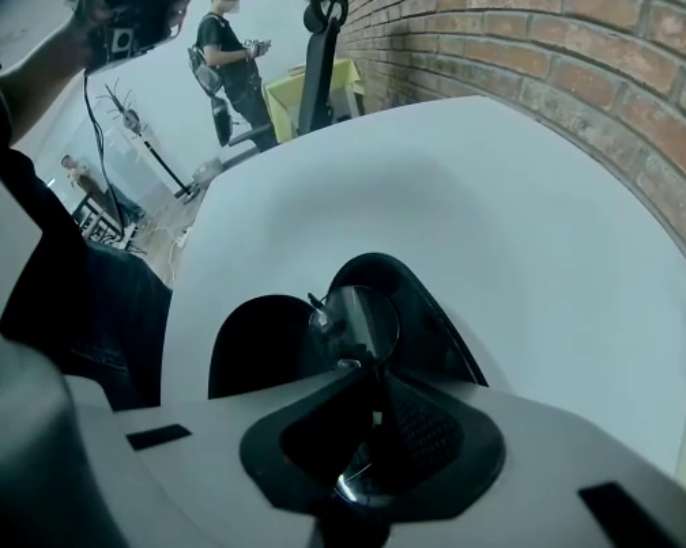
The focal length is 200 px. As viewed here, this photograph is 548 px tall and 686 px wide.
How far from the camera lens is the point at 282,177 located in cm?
28.0

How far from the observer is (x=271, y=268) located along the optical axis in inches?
7.72

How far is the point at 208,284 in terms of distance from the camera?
21.4 cm

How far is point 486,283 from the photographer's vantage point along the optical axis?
0.423 feet

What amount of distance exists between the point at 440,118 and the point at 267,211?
0.310 m

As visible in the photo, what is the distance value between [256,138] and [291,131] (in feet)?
1.372

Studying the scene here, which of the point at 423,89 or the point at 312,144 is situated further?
the point at 423,89

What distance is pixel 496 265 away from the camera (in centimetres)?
13.2

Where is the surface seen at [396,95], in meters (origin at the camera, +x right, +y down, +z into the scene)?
(0.212, -0.805, 0.724)

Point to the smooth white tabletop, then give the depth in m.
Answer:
[524, 234], 0.135 m

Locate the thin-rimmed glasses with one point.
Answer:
[360, 318]

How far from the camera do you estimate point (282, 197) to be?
25.1 cm

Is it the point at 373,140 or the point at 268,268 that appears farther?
the point at 373,140

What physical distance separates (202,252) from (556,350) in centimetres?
36.9

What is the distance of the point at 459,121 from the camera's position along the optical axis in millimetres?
251

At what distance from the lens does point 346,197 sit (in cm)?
21.7

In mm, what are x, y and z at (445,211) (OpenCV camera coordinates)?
(95, -59, 171)

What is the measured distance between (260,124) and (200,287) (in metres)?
1.774

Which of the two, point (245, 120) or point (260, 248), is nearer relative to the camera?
point (260, 248)
